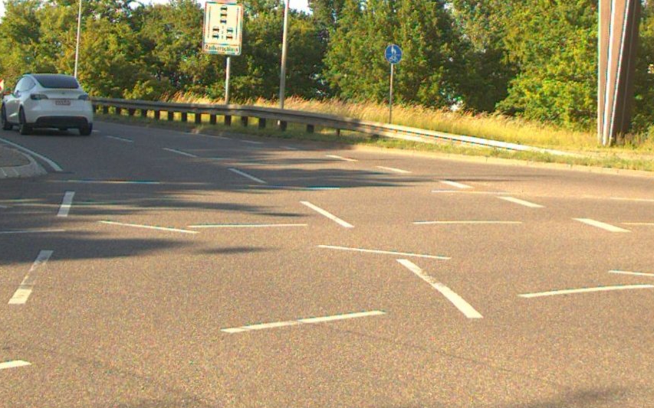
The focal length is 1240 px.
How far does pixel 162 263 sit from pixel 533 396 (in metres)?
5.36

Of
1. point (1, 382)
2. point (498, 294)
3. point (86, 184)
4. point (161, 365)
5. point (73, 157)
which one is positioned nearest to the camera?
point (1, 382)

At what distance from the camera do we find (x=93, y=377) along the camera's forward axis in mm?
6882

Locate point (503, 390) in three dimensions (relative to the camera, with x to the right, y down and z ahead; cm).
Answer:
(95, 95, 679)

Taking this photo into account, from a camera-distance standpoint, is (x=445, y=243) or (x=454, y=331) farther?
(x=445, y=243)

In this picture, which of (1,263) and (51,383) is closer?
(51,383)

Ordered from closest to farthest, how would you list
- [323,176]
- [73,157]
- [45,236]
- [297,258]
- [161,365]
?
1. [161,365]
2. [297,258]
3. [45,236]
4. [323,176]
5. [73,157]

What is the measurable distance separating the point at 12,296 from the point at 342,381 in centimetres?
333

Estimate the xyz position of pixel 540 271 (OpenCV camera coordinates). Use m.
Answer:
(1.98, 0.59, 11.61)

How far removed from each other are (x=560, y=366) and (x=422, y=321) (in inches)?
60.7

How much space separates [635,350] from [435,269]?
358cm

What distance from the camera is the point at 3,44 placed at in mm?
71064

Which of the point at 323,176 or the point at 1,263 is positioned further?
the point at 323,176

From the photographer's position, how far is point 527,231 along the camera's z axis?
15003 mm

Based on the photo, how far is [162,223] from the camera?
14.6 meters

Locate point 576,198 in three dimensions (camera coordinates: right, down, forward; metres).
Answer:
(4.00, -0.09, 19.91)

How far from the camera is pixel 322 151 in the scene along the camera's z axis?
2985 cm

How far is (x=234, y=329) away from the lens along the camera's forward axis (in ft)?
27.6

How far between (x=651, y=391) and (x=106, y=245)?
696 cm

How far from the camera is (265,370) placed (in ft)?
23.4

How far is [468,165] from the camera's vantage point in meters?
26.8

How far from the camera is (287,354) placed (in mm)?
7640

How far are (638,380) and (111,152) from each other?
21.4 m
